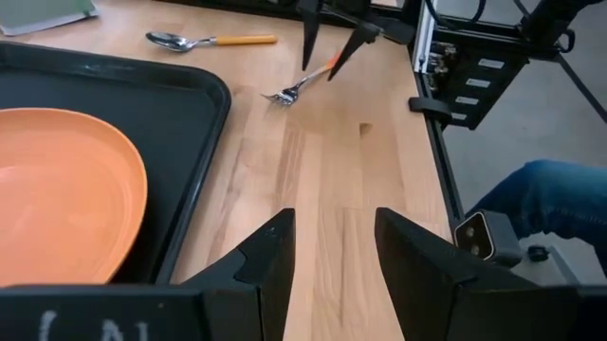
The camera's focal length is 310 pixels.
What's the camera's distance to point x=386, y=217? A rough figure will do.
I'd say 4 in.

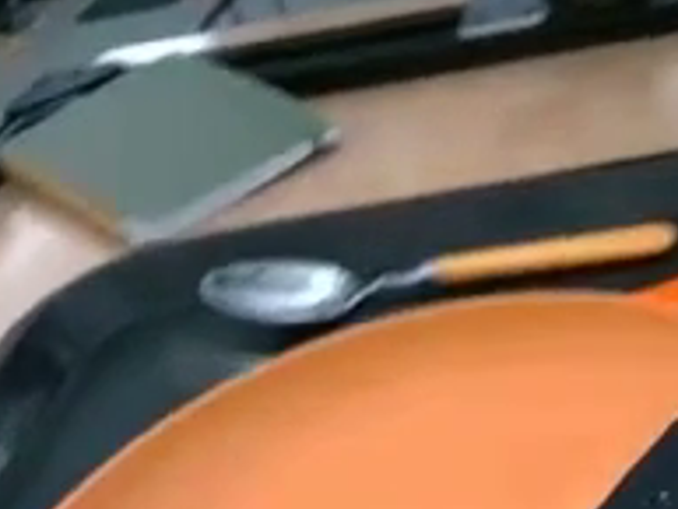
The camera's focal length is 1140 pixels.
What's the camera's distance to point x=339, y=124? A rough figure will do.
I'd say 26 in.

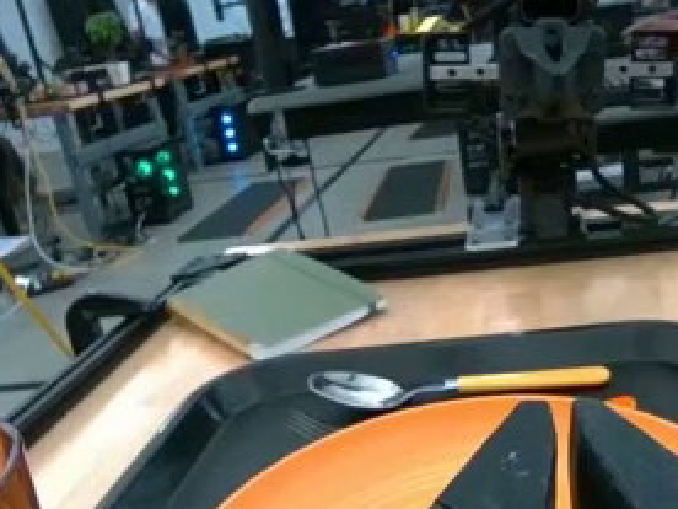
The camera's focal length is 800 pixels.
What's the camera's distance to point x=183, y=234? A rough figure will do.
I'd say 192 in.

